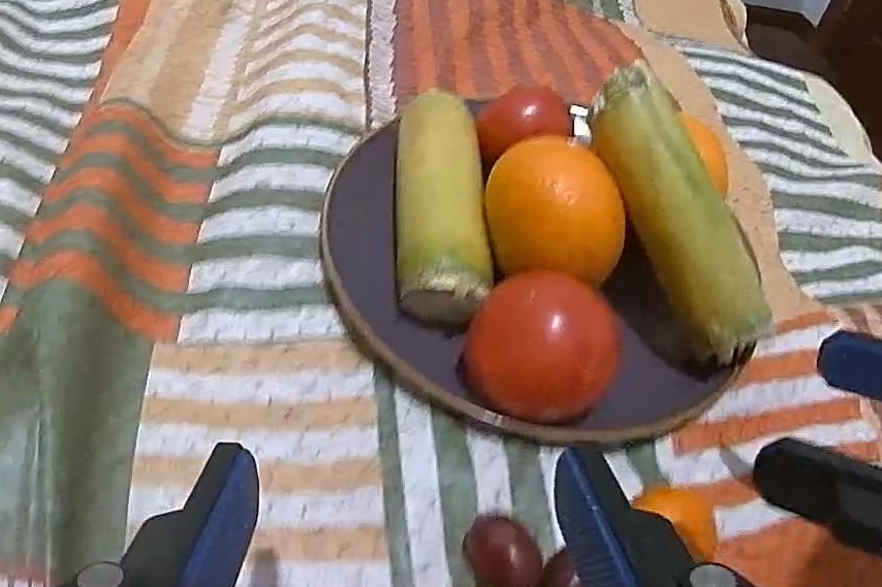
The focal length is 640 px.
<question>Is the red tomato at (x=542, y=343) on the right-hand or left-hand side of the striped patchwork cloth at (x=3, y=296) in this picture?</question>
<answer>right</answer>
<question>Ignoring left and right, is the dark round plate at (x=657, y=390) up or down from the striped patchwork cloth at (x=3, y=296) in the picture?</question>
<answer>down</answer>
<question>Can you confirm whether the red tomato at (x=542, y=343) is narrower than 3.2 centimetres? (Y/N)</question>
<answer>N</answer>
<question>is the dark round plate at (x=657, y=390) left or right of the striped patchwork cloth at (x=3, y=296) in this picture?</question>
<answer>right</answer>
